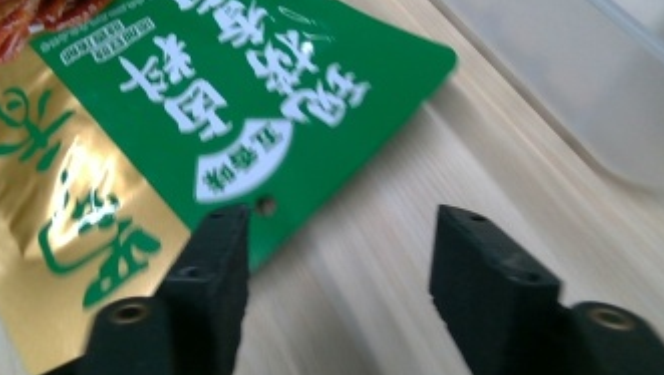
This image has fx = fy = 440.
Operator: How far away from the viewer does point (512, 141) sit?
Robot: about 160mm
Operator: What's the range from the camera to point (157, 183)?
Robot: about 139mm
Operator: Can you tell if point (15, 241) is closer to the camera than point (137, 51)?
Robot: yes
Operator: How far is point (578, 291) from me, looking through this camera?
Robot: about 136mm
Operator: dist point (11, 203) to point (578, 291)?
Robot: about 183mm
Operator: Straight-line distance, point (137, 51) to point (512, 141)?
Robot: about 142mm
